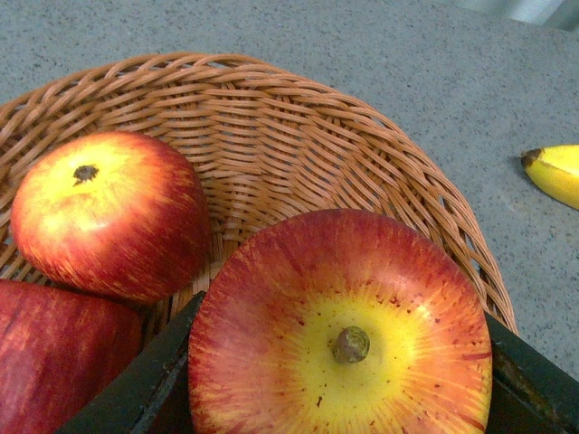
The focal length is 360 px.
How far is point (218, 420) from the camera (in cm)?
6.4
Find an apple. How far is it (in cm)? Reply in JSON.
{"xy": [340, 325], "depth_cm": 7.0}
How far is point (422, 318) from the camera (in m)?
0.069
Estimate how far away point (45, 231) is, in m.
0.120
